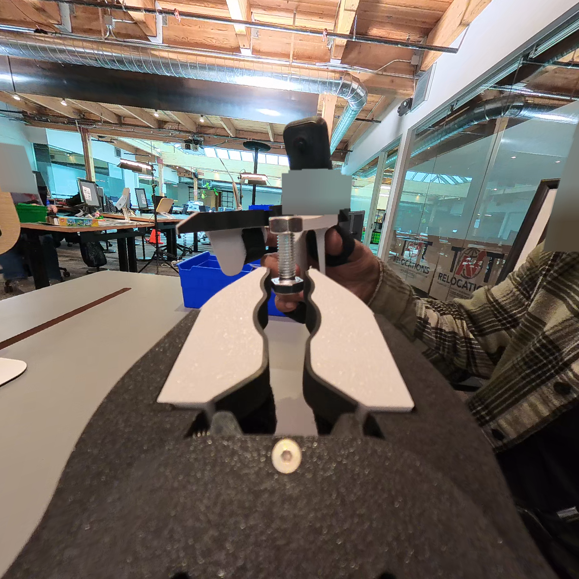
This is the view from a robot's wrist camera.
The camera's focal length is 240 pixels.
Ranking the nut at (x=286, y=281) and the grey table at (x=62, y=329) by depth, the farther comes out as the grey table.
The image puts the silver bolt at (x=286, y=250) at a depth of 12.7 centimeters.
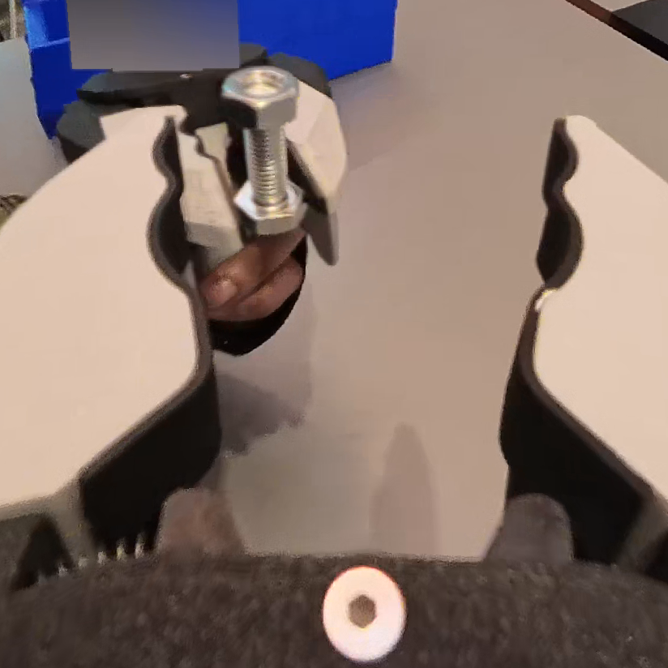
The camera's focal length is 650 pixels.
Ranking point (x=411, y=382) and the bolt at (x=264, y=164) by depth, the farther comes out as point (x=411, y=382).
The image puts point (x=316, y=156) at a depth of 16.9 centimeters.
